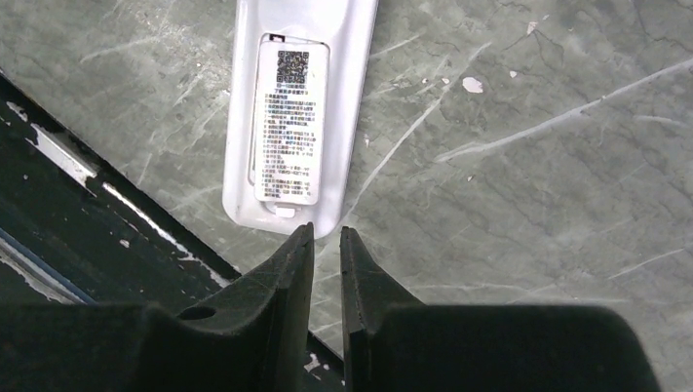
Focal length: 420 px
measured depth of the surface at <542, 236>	18 cm
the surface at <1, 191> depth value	20 cm
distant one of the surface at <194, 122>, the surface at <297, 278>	the surface at <194, 122>
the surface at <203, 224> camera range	20 cm
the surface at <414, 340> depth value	3 cm
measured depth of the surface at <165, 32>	17 cm
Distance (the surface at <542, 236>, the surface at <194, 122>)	16 cm
